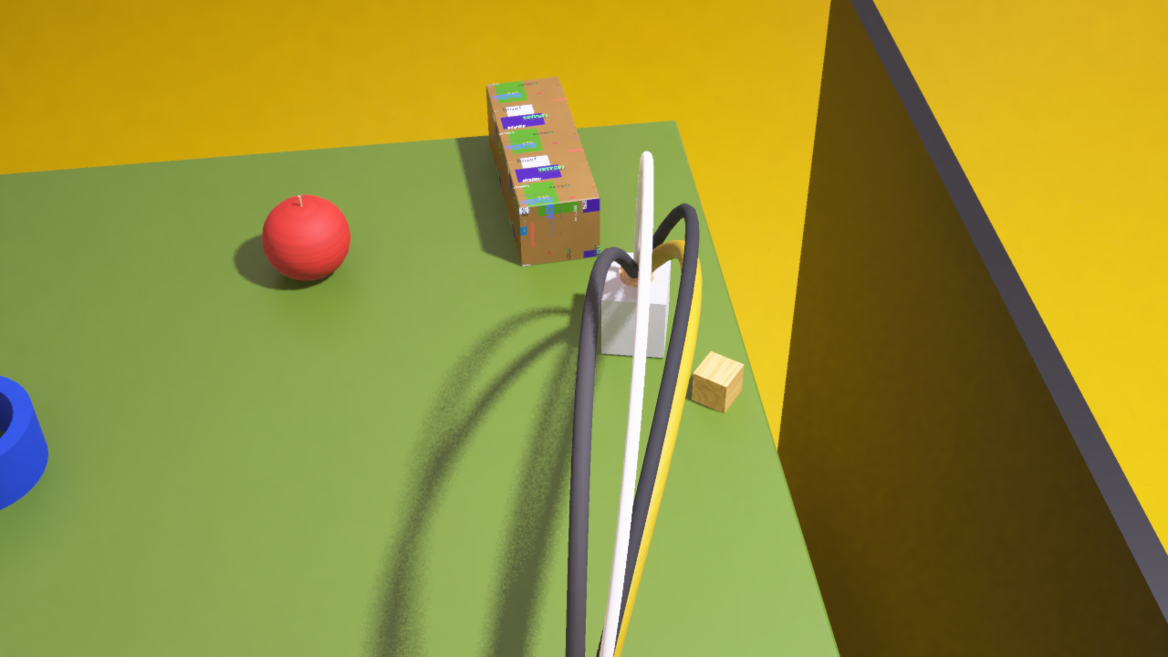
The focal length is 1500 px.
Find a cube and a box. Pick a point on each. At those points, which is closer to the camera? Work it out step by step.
Cube: pixel (717, 381), depth ≈ 114.6 cm
Box: pixel (543, 172), depth ≈ 128.6 cm
Depths: 114.6 < 128.6
Closer: cube
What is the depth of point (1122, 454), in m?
2.09
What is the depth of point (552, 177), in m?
1.28
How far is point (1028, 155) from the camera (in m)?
2.61
